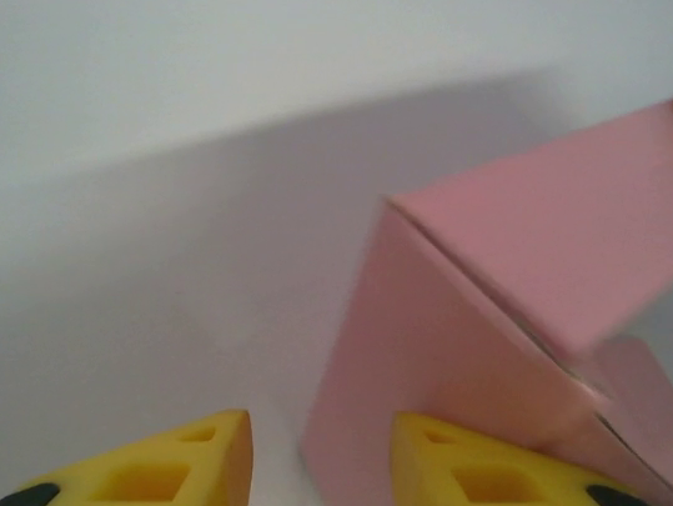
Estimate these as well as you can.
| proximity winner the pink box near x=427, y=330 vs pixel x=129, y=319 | the pink box near x=427, y=330 |
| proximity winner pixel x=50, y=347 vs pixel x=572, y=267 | pixel x=572, y=267 |
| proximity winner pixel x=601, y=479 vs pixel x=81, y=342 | pixel x=601, y=479 |
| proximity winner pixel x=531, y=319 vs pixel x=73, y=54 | pixel x=531, y=319 |
